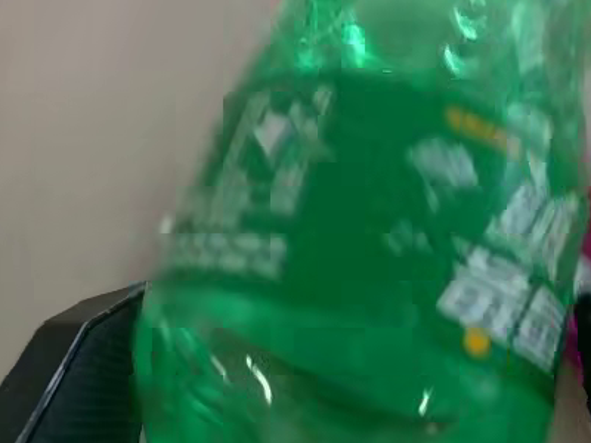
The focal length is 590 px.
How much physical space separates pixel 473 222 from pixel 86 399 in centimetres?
5.1

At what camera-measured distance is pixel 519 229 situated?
70mm

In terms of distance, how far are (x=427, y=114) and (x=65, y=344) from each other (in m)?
0.052

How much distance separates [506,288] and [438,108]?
2.3 cm

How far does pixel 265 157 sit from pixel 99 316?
0.099 feet

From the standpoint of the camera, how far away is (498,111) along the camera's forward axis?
7.4 cm

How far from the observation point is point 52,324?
0.074m

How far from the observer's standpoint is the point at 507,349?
6.6cm

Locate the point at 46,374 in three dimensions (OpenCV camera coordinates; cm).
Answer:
(-2.8, 1.7, 6.6)

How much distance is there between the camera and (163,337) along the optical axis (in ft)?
0.226

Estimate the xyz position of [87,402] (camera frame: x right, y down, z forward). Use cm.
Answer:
(-2.5, 2.2, 7.0)

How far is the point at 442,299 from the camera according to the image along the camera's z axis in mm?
65

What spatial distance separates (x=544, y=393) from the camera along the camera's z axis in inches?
2.69

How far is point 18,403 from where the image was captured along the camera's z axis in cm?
6.2

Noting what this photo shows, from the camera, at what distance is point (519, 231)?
70 mm

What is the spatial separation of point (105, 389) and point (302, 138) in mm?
41

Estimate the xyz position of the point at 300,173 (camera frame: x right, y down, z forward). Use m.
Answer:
(0.001, -0.006, 0.069)

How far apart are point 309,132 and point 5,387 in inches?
1.78
